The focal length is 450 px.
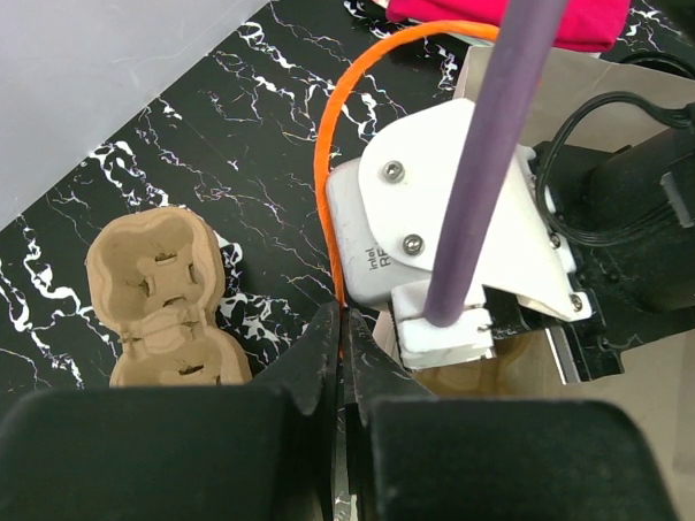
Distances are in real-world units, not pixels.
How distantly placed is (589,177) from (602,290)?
0.042 metres

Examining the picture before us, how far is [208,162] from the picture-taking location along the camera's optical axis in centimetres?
47.9

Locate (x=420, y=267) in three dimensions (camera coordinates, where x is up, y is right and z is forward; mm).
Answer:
(-2, 18, 109)

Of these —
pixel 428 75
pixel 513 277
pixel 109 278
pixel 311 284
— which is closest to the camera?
pixel 513 277

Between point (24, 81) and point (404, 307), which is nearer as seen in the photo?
point (404, 307)

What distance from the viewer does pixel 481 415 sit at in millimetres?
37

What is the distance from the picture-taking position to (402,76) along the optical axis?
1.609 feet

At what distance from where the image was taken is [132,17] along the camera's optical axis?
0.424 metres

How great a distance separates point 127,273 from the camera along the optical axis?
40.0 cm

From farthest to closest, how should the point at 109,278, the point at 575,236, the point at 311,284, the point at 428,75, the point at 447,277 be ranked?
1. the point at 428,75
2. the point at 311,284
3. the point at 109,278
4. the point at 575,236
5. the point at 447,277

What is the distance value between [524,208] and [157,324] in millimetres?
318

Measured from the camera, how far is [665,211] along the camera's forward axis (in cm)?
12.7

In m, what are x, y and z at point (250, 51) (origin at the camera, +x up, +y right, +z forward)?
(0.241, -0.112, 0.515)

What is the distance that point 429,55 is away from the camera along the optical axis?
49.5 centimetres

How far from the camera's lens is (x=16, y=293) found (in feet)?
1.490

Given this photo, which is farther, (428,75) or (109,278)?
(428,75)

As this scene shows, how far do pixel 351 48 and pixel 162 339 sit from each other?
14.55 inches

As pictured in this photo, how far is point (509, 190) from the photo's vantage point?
4.69 inches

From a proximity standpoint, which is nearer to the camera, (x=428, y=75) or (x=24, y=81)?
(x=24, y=81)

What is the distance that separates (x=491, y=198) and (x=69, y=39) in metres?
0.463

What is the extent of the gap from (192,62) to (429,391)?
0.537 metres

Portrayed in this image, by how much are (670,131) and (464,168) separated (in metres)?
0.107

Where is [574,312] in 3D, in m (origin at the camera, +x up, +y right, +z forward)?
(-0.015, 0.068, 0.132)
